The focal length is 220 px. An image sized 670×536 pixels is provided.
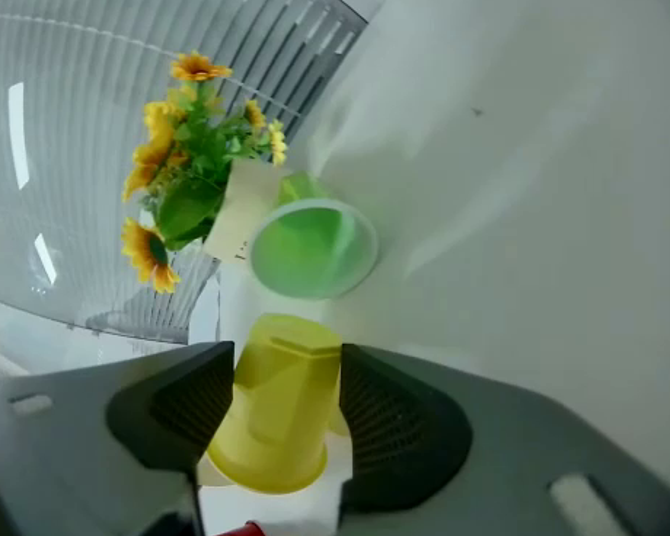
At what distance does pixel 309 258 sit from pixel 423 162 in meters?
0.094

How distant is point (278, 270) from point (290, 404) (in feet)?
0.245

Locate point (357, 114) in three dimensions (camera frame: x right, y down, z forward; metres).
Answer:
(0.025, -0.134, 0.169)

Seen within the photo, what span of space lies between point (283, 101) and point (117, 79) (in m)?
0.231

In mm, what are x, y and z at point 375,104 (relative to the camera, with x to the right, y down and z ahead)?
(39, -133, 154)

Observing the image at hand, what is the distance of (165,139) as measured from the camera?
12.7 cm

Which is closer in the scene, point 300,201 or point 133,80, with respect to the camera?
point 300,201

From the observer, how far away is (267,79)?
0.706ft

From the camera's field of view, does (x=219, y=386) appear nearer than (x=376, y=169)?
Yes

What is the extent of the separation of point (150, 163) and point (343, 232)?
0.172 m

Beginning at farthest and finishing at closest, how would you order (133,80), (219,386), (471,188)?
(133,80), (471,188), (219,386)

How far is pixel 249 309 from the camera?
10.40 inches

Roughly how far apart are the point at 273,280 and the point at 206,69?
134mm

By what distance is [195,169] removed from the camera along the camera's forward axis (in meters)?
0.144

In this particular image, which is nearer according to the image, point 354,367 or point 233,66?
point 354,367

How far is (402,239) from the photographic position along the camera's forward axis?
0.128 meters

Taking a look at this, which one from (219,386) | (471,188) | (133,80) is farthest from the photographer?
(133,80)

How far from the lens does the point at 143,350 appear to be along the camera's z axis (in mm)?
736

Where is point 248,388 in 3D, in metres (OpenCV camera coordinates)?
(-0.038, 0.058, 0.093)

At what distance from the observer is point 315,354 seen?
100 millimetres

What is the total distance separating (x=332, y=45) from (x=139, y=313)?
84.0 centimetres

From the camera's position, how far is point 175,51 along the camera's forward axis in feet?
0.448

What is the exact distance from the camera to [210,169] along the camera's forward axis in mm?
152
